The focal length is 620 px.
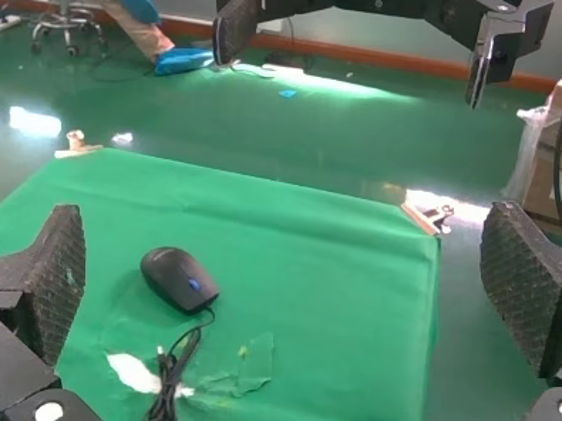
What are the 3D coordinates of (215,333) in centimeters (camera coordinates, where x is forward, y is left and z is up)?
(73.9, 7.9, -14.6)

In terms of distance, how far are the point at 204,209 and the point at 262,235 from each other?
0.11 meters

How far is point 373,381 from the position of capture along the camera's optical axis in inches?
27.59

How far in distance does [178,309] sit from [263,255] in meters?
0.15

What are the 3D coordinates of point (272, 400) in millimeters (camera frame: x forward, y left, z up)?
(667, 10, -202)

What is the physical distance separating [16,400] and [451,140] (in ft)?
5.07

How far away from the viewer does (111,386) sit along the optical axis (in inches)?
26.21

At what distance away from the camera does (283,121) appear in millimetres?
1585

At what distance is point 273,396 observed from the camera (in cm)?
67.2

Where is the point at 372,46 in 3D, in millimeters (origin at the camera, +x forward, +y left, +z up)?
(2082, -303, 553)

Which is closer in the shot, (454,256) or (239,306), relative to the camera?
(239,306)

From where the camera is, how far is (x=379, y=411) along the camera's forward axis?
2.194ft

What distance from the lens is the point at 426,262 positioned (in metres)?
0.88

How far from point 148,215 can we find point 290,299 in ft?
0.88

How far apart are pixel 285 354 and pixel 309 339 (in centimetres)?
4.0

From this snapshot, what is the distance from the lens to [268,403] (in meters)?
0.67

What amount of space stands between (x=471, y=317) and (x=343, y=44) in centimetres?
139.7

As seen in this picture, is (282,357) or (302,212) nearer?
(282,357)

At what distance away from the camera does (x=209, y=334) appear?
2.421 ft

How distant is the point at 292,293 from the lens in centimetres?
80.8
